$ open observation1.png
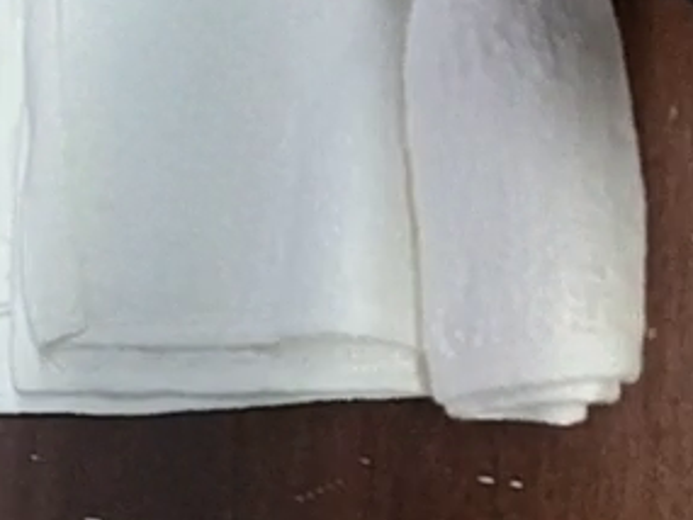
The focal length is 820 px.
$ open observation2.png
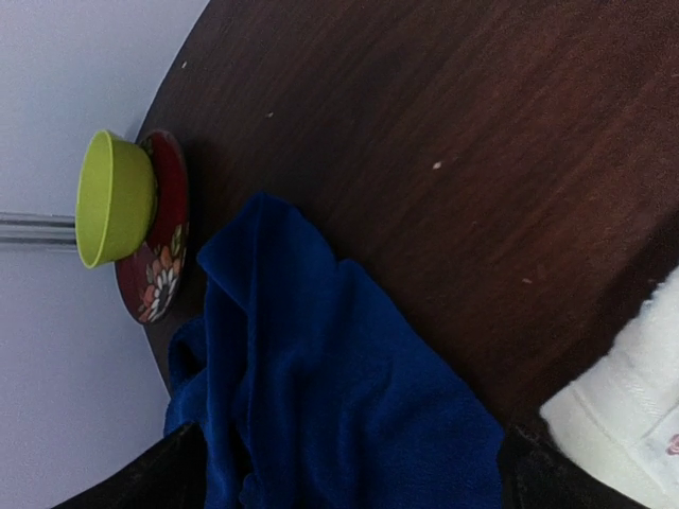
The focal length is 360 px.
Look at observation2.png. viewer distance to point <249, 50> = 0.207 metres
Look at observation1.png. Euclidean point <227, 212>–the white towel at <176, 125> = 0.025 metres
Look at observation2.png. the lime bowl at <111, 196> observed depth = 0.202 metres
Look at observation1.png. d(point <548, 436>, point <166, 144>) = 0.100 metres
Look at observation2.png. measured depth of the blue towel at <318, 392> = 0.147 metres
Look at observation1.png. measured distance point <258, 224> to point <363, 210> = 0.023 metres
